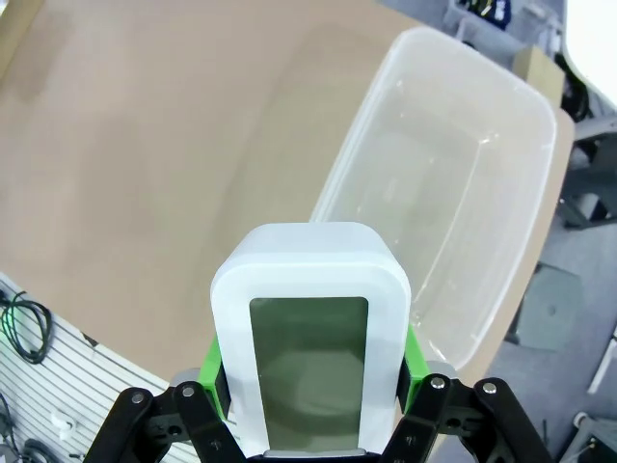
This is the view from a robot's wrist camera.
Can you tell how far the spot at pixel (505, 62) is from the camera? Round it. Close to 1.20 m.
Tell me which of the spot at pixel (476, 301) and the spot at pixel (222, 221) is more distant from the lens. That's the spot at pixel (222, 221).
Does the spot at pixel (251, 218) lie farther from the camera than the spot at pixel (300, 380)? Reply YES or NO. YES
